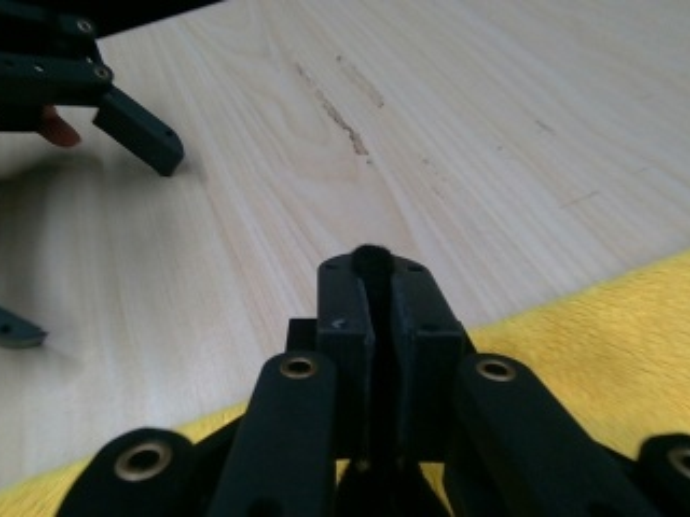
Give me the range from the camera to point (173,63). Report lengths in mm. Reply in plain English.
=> The camera is 289 mm from point (173,63).
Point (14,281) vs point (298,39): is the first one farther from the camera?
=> No
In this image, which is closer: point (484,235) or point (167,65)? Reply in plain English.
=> point (484,235)
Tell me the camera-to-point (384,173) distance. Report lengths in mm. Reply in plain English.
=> Roughly 212 mm.
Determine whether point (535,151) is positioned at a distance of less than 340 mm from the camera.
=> Yes
